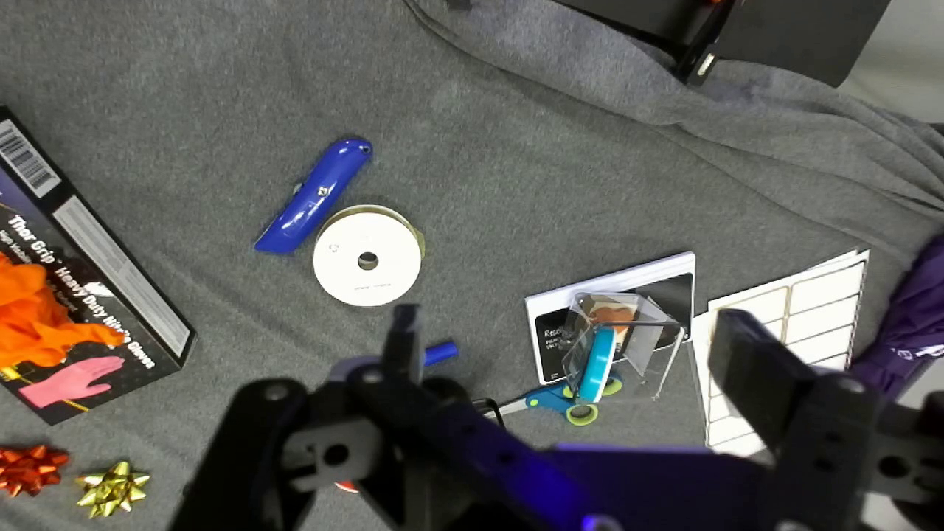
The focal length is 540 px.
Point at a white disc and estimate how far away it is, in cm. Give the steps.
Location: (369, 257)
Edges: (314, 248), (419, 269)
Span in pixels = sqrt((419 - 314)**2 + (269 - 248)**2) = 107 px
Actual span ~ 10.1 cm
Depth = focal length * actual span / span in pixels = 540 * 10.1 / 107 = 51.0 cm
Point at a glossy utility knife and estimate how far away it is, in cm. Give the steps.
Location: (339, 164)
Edges: (273, 252), (361, 138)
Span in pixels = sqrt((361 - 273)**2 + (252 - 138)**2) = 144 px
Actual span ~ 13.5 cm
Depth = focal length * actual span / span in pixels = 540 * 13.5 / 144 = 50.6 cm
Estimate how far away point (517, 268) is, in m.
0.58
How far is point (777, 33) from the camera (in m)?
0.51
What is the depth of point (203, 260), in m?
0.51
